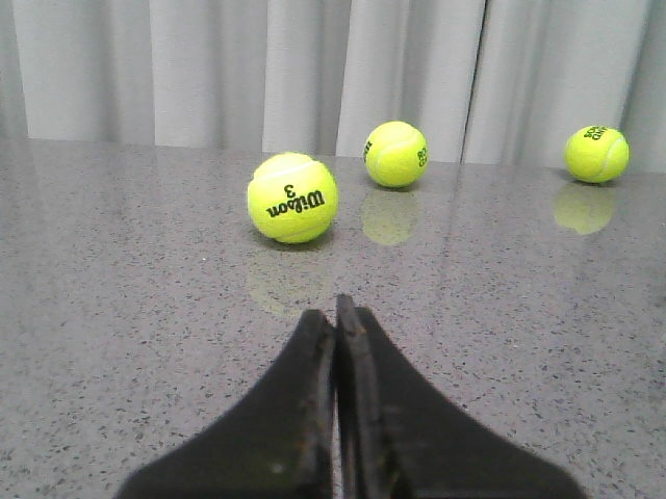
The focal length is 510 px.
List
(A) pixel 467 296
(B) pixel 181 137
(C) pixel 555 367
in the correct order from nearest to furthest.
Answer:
1. (C) pixel 555 367
2. (A) pixel 467 296
3. (B) pixel 181 137

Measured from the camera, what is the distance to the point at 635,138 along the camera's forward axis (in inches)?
27.38

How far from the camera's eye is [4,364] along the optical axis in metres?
0.251

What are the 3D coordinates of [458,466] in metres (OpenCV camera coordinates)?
(0.015, 0.028, 0.061)

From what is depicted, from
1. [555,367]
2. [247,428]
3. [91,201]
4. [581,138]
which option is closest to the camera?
[247,428]

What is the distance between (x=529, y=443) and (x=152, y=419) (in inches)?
6.34

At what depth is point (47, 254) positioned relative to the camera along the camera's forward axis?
0.366m

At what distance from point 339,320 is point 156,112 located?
1.928 feet

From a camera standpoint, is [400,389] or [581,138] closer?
[400,389]

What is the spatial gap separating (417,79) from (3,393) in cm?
54.5

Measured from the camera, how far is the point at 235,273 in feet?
1.145

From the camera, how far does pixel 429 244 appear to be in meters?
0.409

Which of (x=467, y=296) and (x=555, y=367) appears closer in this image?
(x=555, y=367)

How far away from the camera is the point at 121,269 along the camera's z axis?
0.349 meters

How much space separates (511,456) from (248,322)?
243 millimetres

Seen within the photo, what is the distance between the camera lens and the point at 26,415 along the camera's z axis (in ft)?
0.725

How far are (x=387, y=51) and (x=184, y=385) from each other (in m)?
0.488

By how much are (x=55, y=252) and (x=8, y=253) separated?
31mm

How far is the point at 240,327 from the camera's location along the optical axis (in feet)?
0.946

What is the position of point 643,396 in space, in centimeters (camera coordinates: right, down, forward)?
(14.9, 8.2, 24.8)

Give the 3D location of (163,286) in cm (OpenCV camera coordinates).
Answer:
(-11.0, 3.9, 33.0)

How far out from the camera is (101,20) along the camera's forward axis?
0.620 m

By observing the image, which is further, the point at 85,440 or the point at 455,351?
the point at 455,351
